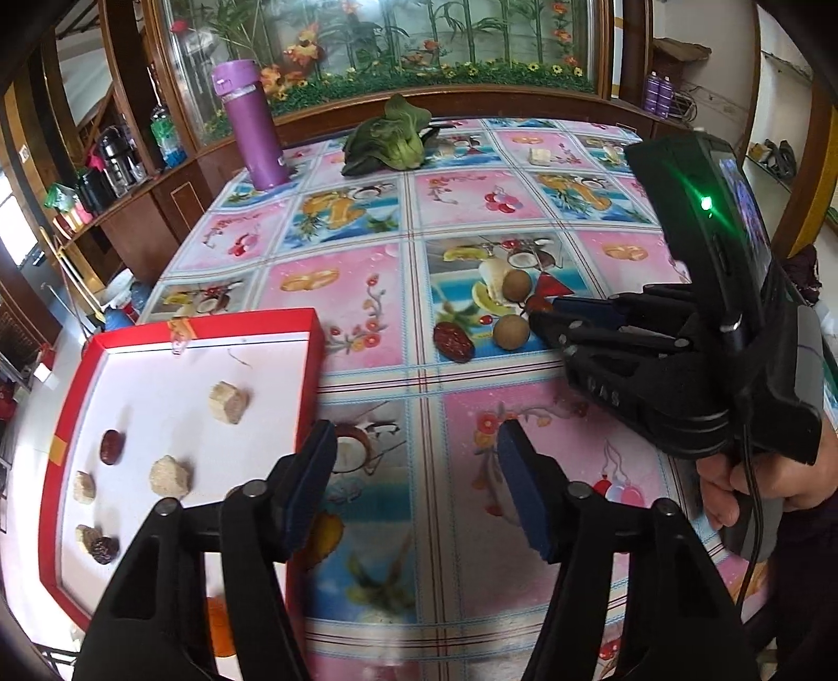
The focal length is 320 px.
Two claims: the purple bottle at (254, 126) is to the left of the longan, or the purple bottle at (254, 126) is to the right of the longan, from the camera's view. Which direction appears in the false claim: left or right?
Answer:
right
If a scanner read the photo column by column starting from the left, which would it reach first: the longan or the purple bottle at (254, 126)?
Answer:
the purple bottle
